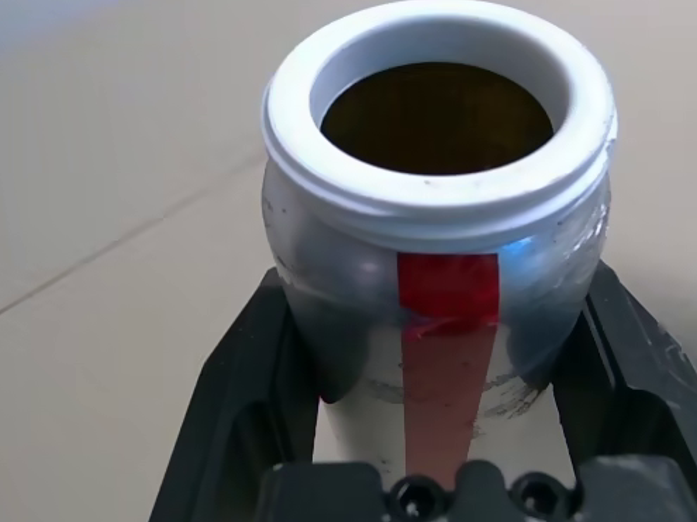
For this image, determine the depth of pixel [385, 279]. Answer in mm. Just the number. 69
Is pixel [345, 373] or the bottle at pixel [438, 256] the nearer one? bottle at pixel [438, 256]
depth from camera for pixel [333, 346]
Answer in mm. Just the number. 85
what depth is pixel [449, 336] at
Answer in mm. Just the number. 73
Pixel [475, 210] or pixel [352, 373], which one's closer? pixel [475, 210]
What's the depth to pixel [372, 289]? Answer in mm. Just the number. 70
What's the spatial distance between the bottle at pixel [438, 256] and pixel [352, 373]? Answer in mm. Just the number. 30
